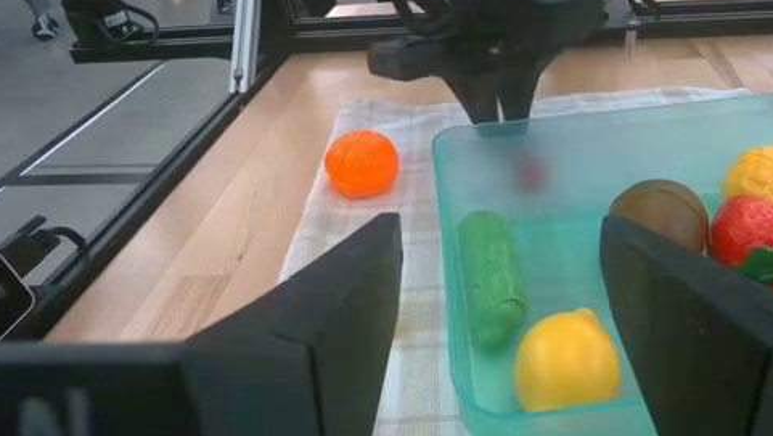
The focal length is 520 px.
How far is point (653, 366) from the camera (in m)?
0.086
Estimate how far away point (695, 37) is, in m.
0.583
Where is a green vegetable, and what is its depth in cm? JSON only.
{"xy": [495, 295], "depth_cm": 25.6}
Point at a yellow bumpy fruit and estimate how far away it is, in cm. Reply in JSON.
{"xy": [770, 174], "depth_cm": 29.4}
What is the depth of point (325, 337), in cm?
6.2
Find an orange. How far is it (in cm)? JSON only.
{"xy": [360, 161], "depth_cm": 36.2}
